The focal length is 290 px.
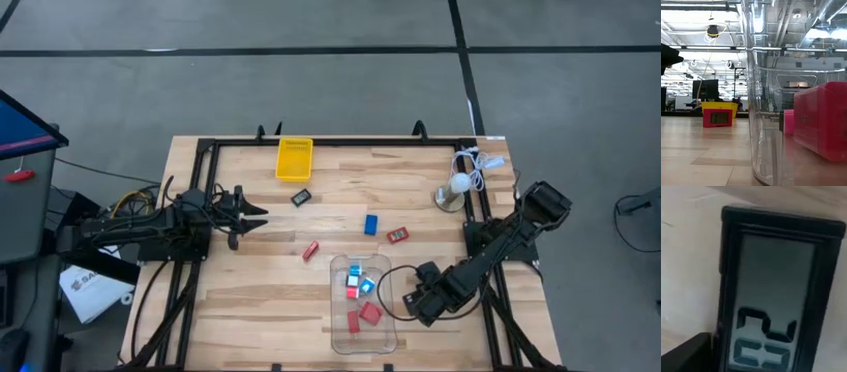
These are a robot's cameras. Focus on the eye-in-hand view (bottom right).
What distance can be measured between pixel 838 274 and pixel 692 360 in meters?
0.057

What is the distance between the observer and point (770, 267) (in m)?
0.092

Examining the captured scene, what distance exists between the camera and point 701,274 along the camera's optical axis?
0.105 m

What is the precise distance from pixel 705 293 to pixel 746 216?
35 mm

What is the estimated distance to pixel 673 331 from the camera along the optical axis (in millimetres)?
112

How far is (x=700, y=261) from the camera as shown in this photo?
4.06 inches

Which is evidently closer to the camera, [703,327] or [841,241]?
[841,241]

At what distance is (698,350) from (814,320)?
0.039 metres

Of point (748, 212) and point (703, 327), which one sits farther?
point (703, 327)

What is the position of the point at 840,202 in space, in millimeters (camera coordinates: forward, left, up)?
(95, -28, 25)

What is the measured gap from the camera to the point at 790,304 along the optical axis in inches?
3.76

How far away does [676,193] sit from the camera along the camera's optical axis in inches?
3.80

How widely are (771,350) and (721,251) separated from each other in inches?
1.49

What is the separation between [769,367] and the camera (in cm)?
10.2

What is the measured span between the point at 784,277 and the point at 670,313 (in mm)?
47

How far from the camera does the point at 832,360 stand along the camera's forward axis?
114mm

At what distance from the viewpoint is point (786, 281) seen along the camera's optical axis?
93 millimetres

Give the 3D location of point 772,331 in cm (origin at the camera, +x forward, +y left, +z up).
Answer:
(9.8, -0.6, -1.8)

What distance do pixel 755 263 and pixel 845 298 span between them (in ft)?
0.123

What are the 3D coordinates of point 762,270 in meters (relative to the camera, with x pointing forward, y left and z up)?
(0.092, -0.003, 0.002)
